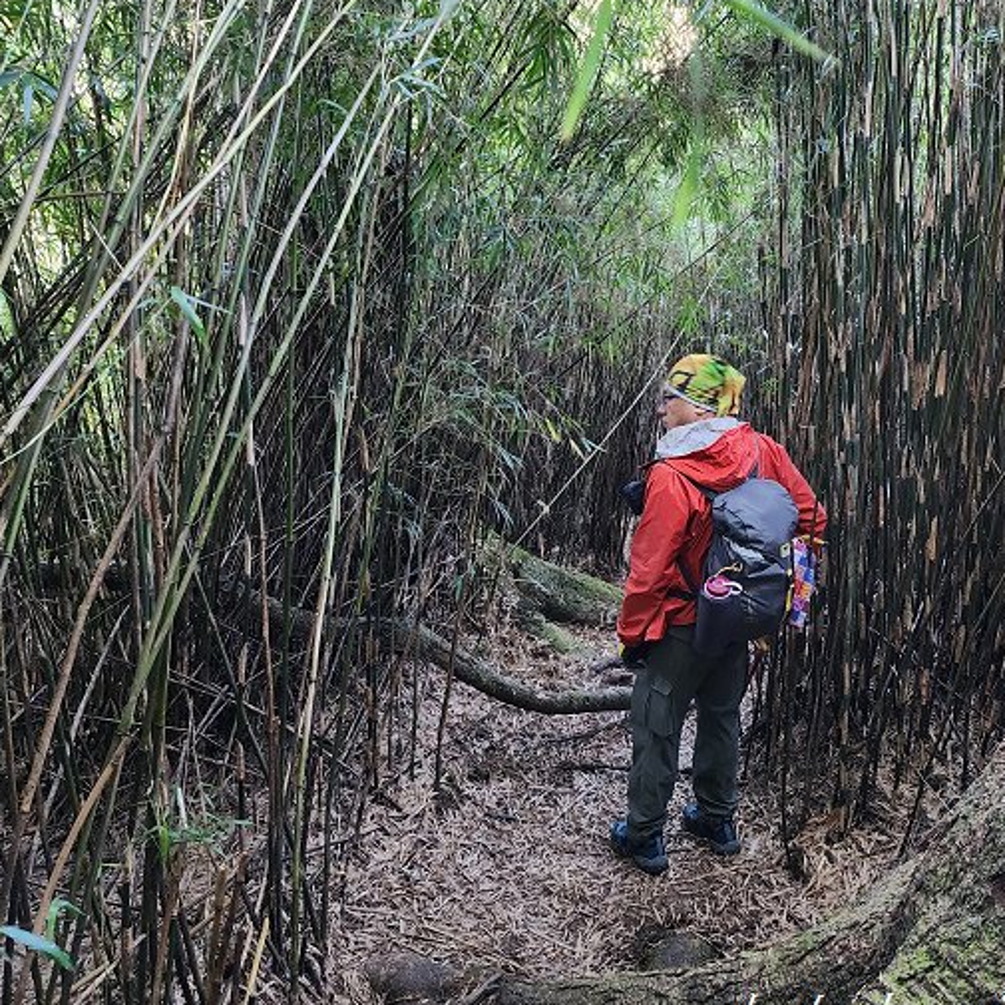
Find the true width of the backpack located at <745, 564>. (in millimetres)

roughly 330 mm

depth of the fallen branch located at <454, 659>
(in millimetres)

That's 4032 mm.

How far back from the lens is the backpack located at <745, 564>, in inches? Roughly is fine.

That's 125 in.

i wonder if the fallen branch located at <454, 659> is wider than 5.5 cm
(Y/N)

Y

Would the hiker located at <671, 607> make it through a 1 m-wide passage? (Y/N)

Y

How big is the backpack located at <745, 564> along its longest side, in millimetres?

I make the backpack located at <745, 564> about 555 mm.

